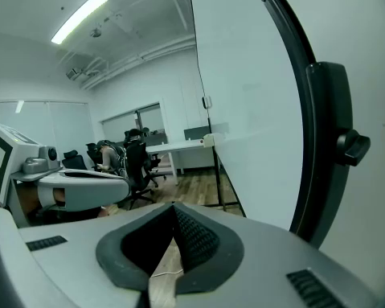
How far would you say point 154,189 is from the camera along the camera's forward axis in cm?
228.3

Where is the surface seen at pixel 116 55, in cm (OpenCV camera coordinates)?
(-198.6, -270.1, 227.7)

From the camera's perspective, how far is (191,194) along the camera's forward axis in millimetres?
1979

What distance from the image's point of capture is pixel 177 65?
236.4 cm

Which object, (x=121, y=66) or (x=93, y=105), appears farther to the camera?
(x=93, y=105)

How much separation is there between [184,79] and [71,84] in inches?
123.91

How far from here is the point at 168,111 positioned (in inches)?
104.15

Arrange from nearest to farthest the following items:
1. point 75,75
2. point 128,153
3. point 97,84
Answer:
point 128,153, point 75,75, point 97,84

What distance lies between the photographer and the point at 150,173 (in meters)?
2.62

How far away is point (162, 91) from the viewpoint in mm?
2548

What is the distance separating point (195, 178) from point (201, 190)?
462mm

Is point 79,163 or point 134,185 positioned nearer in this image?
point 134,185

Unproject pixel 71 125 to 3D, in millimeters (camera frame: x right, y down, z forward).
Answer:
(-3054, -678, 2116)

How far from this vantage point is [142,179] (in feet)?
5.40

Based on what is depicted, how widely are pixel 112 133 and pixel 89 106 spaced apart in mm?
1082

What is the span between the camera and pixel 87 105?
2.55 m

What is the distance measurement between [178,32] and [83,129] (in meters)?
3.60

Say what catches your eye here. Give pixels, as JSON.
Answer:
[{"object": "frame post", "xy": [324, 152]}]
